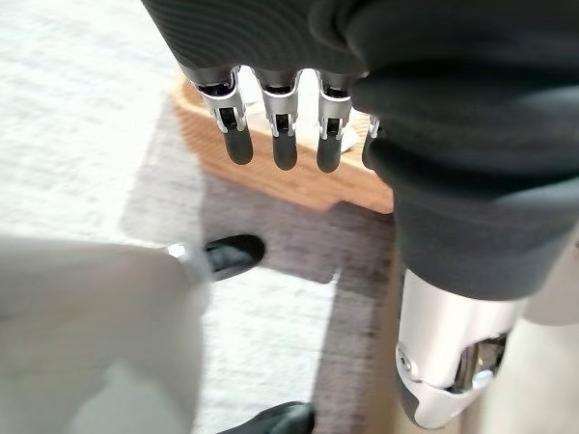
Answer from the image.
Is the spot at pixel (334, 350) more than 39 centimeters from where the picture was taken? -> Yes
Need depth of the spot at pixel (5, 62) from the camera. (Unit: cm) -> 54.3 centimeters
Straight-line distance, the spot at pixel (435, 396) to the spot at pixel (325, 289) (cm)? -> 51.4 centimeters
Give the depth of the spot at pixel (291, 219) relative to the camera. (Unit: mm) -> 607 millimeters
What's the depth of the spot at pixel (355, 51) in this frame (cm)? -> 6.4 centimeters
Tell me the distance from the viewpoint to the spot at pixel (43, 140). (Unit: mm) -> 529 millimeters
